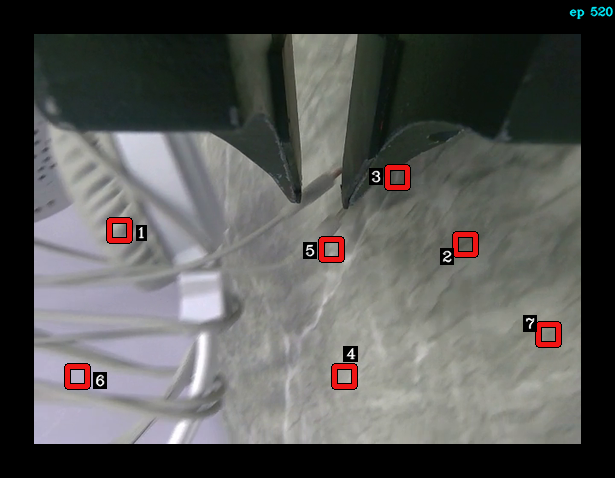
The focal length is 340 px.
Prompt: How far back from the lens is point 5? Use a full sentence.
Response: The picture puts point 5 at a depth of 21.4 cm.

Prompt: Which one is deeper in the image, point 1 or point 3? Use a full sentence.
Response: Depth comparison of point 3 and point 1: the farther is point 3.

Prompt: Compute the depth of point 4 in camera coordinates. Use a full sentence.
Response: From where the picture was taken, point 4 is about 21.4 cm away.

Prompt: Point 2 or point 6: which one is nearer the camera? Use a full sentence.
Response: Of the two, point 2 and point 6, the one nearest the camera is point 2.

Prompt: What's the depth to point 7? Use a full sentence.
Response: The depth of point 7 is 12.4 cm.

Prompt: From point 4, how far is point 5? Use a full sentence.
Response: The actual distance between point 4 and point 5 is close to 8.2 cm.

